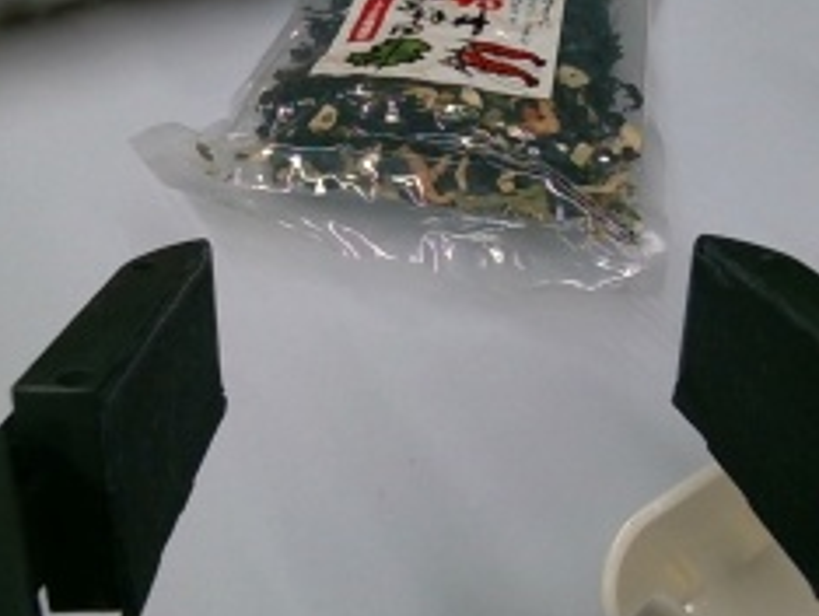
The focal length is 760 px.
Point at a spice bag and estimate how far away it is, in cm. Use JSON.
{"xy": [432, 138], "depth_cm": 28.9}
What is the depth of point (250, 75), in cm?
36.2
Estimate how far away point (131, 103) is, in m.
0.355
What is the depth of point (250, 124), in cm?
31.4
